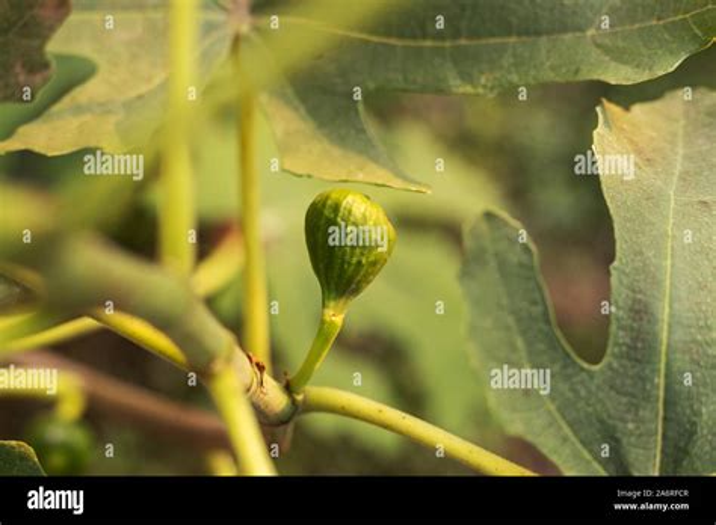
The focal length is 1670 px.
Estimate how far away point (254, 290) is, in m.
0.445
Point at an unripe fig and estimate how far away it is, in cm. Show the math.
Position in the image: (342, 263)
Edge pixels: (299, 394), (360, 193)
Size in pixels = sqrt((360 - 299)^2 + (394 - 193)^2) = 210 px
Real size ≈ 4.8 cm
Distance from the camera = focal length * real size / size in pixels = 1670 * 4.8 / 210 = 38.2 cm
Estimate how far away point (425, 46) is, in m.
0.438
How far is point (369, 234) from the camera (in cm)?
37.7
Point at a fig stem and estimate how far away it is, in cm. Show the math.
Position in the image: (251, 219)
Edge pixels: (239, 38), (269, 373)
Size in pixels = sqrt((269 - 239)^2 + (373 - 38)^2) = 336 px
Real size ≈ 8.9 cm
Distance from the camera = focal length * real size / size in pixels = 1670 * 8.9 / 336 = 44.2 cm
